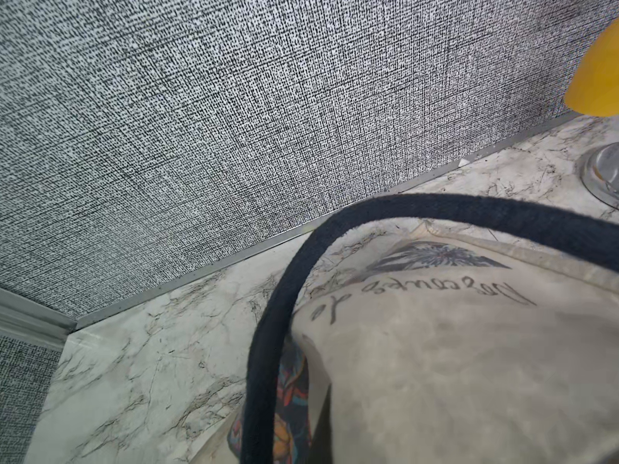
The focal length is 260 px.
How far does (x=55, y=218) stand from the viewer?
0.412 m

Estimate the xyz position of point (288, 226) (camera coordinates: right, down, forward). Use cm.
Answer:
(-3.6, -0.9, 50.8)

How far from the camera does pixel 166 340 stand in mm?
427

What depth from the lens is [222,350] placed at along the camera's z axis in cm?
38.7

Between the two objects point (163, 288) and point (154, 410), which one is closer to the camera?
point (154, 410)

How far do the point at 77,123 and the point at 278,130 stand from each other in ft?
0.760

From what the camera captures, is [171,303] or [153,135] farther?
[171,303]

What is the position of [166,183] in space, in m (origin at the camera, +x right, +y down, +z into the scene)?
(-0.205, -0.066, 0.411)

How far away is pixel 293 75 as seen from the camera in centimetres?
35.0

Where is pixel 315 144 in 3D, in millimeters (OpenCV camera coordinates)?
(13, -132, 419)

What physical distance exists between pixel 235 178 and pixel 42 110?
20.8 centimetres

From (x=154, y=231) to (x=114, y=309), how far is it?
176mm

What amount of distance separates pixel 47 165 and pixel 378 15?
44.8 cm

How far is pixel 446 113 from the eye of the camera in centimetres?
43.1

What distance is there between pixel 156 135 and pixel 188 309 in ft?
0.825

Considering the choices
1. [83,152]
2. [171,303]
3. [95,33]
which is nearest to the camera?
[95,33]

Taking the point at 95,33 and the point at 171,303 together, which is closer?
the point at 95,33

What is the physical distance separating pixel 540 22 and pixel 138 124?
0.596m

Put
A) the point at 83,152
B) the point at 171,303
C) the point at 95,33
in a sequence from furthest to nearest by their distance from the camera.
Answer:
1. the point at 171,303
2. the point at 83,152
3. the point at 95,33

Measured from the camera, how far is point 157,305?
0.476 metres

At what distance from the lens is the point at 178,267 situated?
1.683 feet

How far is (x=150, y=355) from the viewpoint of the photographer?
0.421 meters

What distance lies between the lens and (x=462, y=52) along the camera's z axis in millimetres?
373
